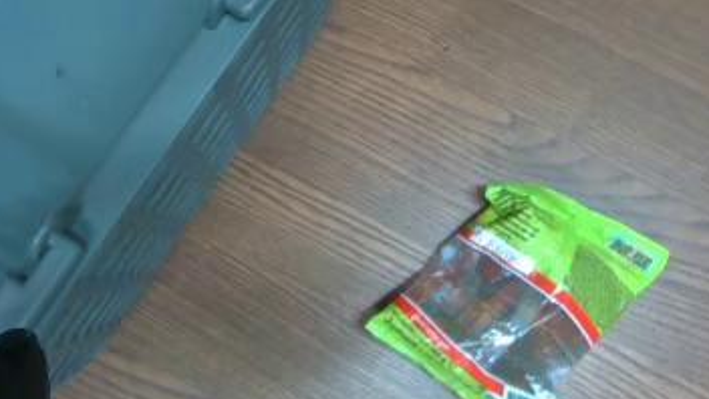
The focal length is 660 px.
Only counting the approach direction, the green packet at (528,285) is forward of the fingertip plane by 0.283 m.
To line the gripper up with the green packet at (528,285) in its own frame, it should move 0.099 m right and 0.212 m down.
